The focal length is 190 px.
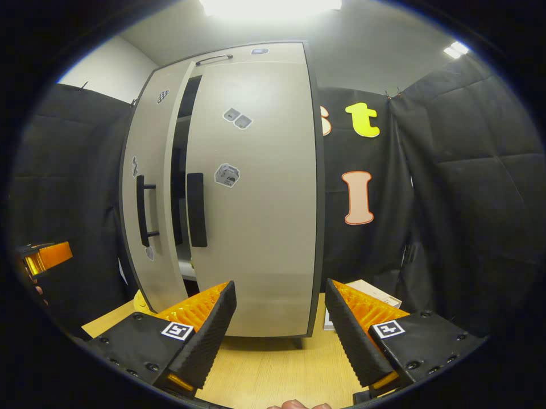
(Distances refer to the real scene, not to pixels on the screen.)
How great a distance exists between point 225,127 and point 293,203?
198 mm

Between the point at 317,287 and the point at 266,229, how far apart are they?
18.3cm

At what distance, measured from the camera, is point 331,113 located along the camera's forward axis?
2.774 feet

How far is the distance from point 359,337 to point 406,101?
1.195m

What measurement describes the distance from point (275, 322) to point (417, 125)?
43.06 inches

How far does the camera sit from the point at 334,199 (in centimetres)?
82.1

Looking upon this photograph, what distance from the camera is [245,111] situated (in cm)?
29.1

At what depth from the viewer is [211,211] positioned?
0.298 metres

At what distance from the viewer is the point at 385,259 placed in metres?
0.805

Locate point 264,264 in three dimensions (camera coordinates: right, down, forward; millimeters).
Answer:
(-16, 127, 323)

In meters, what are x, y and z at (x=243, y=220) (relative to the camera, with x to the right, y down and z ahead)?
(-0.051, 0.030, 0.308)

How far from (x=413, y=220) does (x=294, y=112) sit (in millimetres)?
865

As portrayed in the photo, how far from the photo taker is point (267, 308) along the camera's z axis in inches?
13.25

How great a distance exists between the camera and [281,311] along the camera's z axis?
1.115 feet

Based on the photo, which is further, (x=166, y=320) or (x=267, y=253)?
(x=267, y=253)

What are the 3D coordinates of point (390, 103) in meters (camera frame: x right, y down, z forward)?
(0.739, -0.742, 0.806)

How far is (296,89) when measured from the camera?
0.299m

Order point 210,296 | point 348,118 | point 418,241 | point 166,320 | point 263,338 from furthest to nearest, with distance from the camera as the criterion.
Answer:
point 348,118, point 418,241, point 263,338, point 210,296, point 166,320

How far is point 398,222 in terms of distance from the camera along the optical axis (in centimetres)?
78.3

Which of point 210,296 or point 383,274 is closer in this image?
point 210,296

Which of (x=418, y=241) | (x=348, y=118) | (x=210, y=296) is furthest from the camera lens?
(x=348, y=118)

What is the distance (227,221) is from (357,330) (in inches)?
10.72

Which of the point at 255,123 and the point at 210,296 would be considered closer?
the point at 210,296
